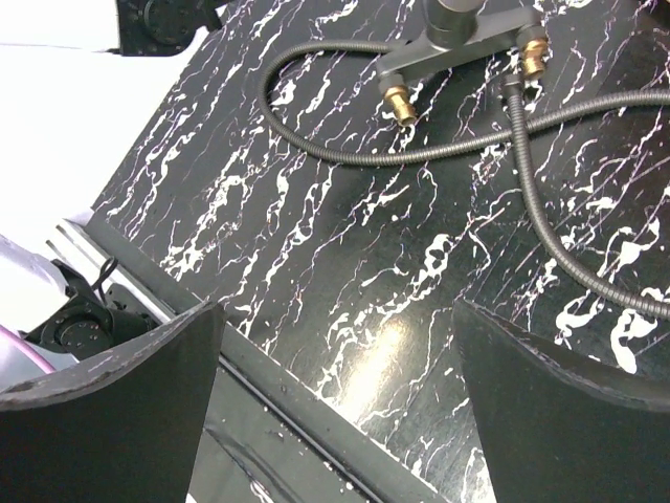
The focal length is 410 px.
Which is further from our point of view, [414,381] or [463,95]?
[463,95]

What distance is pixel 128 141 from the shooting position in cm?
67.5

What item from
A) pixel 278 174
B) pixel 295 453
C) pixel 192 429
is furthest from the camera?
pixel 278 174

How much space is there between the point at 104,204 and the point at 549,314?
64.2cm

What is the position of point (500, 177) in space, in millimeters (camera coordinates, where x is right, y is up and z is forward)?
(159, 77, 402)

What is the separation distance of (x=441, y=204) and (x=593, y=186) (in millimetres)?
135

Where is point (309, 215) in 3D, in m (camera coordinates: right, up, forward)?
(-0.035, 0.047, 0.480)

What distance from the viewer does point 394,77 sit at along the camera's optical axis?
16.71 inches

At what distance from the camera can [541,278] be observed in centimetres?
35.9

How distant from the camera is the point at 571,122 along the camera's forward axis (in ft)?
1.285

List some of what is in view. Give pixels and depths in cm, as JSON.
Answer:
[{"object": "hoses", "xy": [345, 157], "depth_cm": 47.0}]

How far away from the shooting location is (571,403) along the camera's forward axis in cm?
7.3

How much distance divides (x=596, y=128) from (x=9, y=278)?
0.540 m

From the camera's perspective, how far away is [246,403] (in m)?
0.435

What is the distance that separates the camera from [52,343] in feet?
1.295

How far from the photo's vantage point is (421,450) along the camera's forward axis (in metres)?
0.354

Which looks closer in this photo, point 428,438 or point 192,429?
point 192,429

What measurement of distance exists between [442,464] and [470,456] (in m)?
0.025
